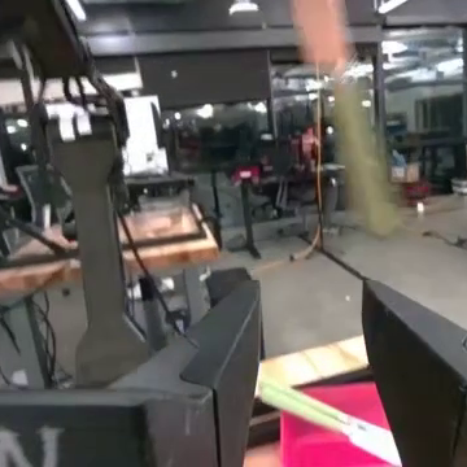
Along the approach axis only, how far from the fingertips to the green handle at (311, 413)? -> Roughly 27 centimetres.
